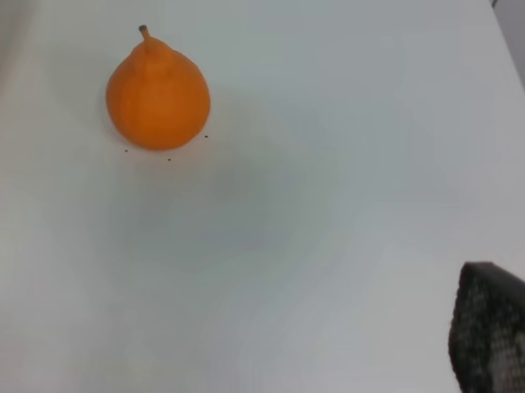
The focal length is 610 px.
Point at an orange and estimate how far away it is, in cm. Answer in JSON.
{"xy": [158, 98], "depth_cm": 44.7}
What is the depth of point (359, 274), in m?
0.414
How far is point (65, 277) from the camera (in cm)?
41.8
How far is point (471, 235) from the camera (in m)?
0.431
